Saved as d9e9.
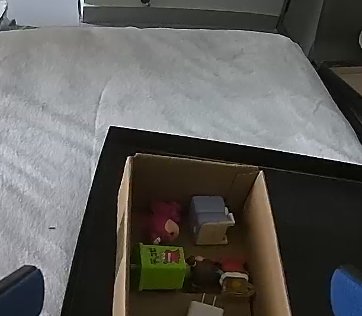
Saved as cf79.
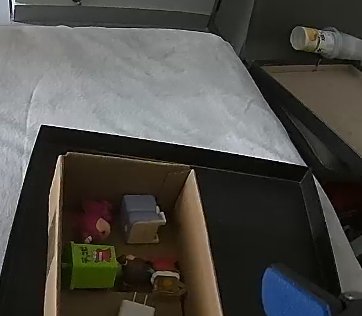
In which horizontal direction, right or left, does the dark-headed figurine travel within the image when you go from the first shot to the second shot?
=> left
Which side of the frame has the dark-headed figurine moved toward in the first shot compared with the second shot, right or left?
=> right
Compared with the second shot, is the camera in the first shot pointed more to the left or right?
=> left
